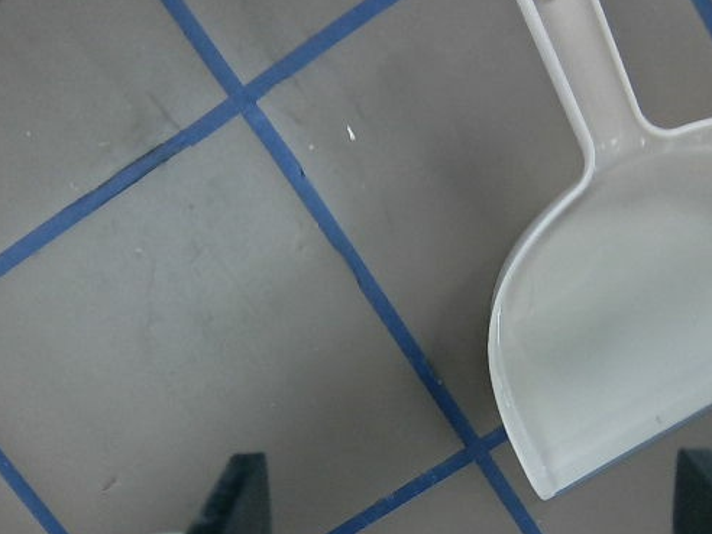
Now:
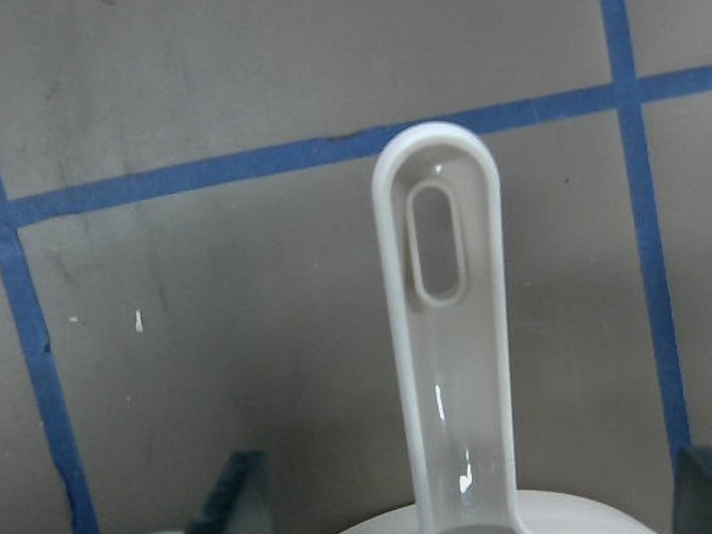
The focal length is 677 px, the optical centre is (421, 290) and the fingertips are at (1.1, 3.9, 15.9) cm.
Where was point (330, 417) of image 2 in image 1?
[494, 152]
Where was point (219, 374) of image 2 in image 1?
[412, 149]
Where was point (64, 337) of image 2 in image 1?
[310, 161]
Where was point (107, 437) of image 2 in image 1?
[359, 217]
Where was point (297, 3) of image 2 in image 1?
out of view
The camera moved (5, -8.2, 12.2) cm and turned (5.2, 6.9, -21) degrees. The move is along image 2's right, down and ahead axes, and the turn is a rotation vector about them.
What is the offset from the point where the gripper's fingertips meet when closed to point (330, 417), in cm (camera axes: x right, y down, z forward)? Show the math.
In image 1: (494, 152)
Lens distortion: small
With the camera's turn undone = (494, 152) rotated by (-5.2, -6.9, 21) degrees = (446, 234)
Disparity in y = 234 - 417 = -183 px
Pixels from centre = 234 - 290 = -56 px
Depth = (focal length * move down - pixels from centre * move ahead) / disparity = (677 * (-8.2) - (-56) * 12.2) / (-183) = (-5551.4 - (-683.2)) / (-183) = -4868.2 / (-183) = 26.6 cm
Right of the camera = (x - centre x) * depth / focal length = (330 - 421) * 26.6 / 677 = -3.6 cm
Down from the camera = (y - centre y) * depth / focal length = (417 - 290) * 26.6 / 677 = 5.0 cm
From the fingertips = (right, down, depth) - fingertips = (-3.6, 5.0, 26.6) - (1.1, 3.9, 15.9) = (-4.7, 1.1, 10.7) cm
Would closing now pinch that exact spot? no
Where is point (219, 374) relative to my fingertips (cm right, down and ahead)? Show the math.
In image 1: (412, 149)
Lens distortion: small
With the camera's turn undone = (412, 149) rotated by (-5.2, -6.9, 21) degrees = (372, 202)
Disparity in y = 202 - 374 = -172 px
Pixels from centre = 202 - 290 = -88 px
Depth = (focal length * move down - pixels from centre * move ahead) / disparity = (677 * (-8.2) - (-88) * 12.2) / (-172) = (-5551.4 - (-1073.6)) / (-172) = -4477.8 / (-172) = 26.0 cm
Right of the camera = (x - centre x) * depth / focal length = (219 - 421) * 26.0 / 677 = -7.8 cm
Down from the camera = (y - centre y) * depth / focal length = (374 - 290) * 26.0 / 677 = 3.2 cm
From the fingertips = (right, down, depth) - fingertips = (-7.8, 3.2, 26.0) - (1.1, 3.9, 15.9) = (-8.9, -0.7, 10.1) cm
Would closing now pinch that exact spot? no
